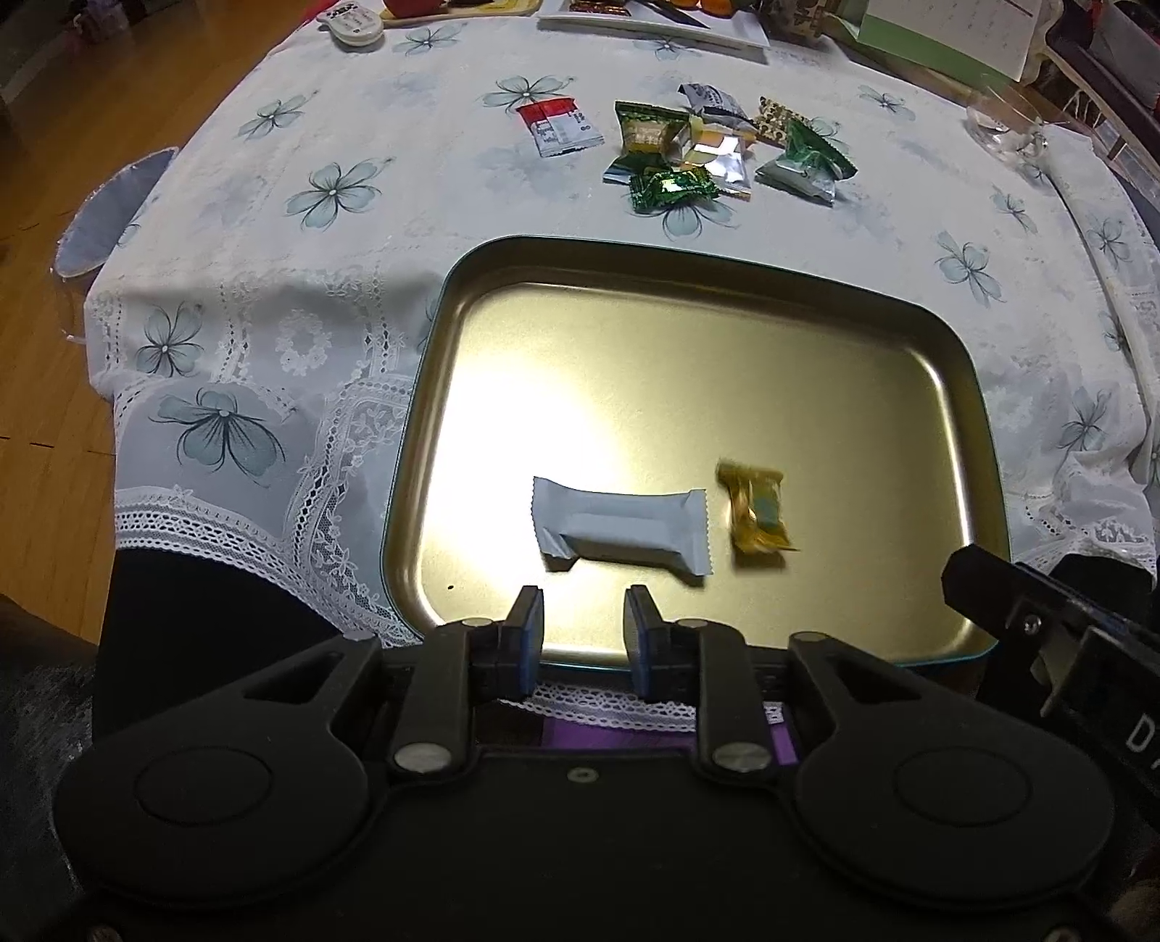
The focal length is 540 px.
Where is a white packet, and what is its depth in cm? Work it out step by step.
Location: (618, 527)
Endpoints: (532, 520), (707, 533)
Apparent size = √((707 - 532)² + (533 - 520)²) = 175 px
Actual size ≈ 7.8 cm
Distance from the camera = focal length · actual size / apparent size = 540 · 7.8 / 175 = 24.1 cm
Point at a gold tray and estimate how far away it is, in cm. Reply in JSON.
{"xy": [578, 364], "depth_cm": 28.0}
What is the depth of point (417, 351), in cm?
31.7
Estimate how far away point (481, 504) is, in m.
0.253
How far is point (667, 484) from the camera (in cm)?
26.1
